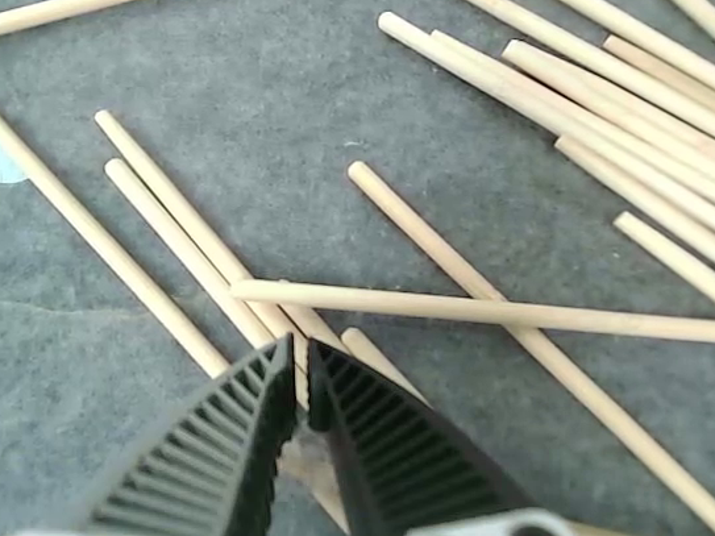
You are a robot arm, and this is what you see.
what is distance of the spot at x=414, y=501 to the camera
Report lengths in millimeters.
80 mm
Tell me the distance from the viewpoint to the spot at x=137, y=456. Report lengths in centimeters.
8.8 cm
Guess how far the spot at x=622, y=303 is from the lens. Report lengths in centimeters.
15.3 cm
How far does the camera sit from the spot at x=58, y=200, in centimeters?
15.3 cm
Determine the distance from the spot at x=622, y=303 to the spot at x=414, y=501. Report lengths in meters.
0.097 m
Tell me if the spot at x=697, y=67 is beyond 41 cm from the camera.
no
